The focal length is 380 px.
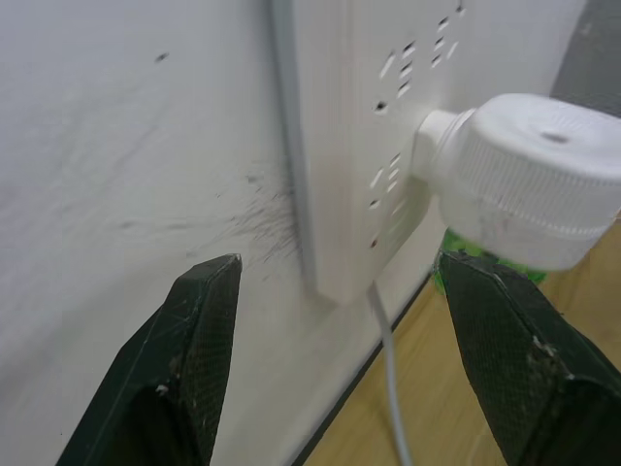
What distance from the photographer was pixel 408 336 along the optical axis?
0.364 metres

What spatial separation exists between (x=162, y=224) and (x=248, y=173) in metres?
0.035

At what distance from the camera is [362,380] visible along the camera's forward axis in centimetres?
33.6

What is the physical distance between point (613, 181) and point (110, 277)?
14.7cm

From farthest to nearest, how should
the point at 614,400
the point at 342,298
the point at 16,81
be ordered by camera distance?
the point at 342,298, the point at 16,81, the point at 614,400

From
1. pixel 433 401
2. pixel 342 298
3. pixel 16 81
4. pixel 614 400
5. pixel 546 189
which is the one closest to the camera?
pixel 614 400

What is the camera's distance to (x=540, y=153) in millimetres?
111

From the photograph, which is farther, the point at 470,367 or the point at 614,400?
the point at 470,367

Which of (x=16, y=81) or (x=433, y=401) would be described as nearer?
(x=16, y=81)

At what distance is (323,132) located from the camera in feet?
0.408

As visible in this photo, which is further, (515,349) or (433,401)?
(433,401)

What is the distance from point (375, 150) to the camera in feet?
0.444

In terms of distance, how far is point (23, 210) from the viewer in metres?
0.088

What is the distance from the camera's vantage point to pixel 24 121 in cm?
8.2

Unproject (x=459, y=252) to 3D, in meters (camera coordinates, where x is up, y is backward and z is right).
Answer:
(-0.006, -0.096, 0.038)

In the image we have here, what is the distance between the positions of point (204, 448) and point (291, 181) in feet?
0.350

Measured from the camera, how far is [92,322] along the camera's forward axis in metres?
0.112

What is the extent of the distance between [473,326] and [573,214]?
0.200 ft

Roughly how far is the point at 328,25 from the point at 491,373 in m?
0.091

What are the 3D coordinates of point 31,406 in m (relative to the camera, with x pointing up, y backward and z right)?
(-0.051, -0.108, -0.080)

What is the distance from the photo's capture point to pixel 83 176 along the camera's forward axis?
9.5 centimetres

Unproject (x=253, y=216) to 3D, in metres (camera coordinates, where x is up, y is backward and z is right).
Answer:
(0.006, -0.147, -0.021)
